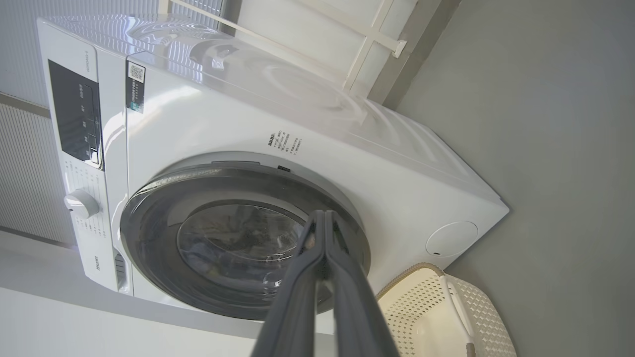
(1) Hey, which is nearer the camera, the point at 149,129 or the point at 271,268?
Solution: point at 149,129
(2) How far into the scene is the point at 305,148, counting from the camera? I need it in m. Number only.
Solution: 0.370
(3) Given the point at 498,24 and the point at 220,255, return the one farther from the camera.
Solution: point at 498,24
(4) Give an estimate of the distance between the point at 305,148 and the point at 271,268. I need it in m. Number only.
Solution: 0.334
(5) What depth would a depth sensor at the camera report for the point at 502,164? I need it in m. Number only.
Solution: 0.528
(6) Can you measure the point at 220,255 to the point at 498,24? I need it in m. Number only.
Solution: 0.953
(7) quick q: the point at 479,57 under 0.4 metres from the cam?
Solution: No.
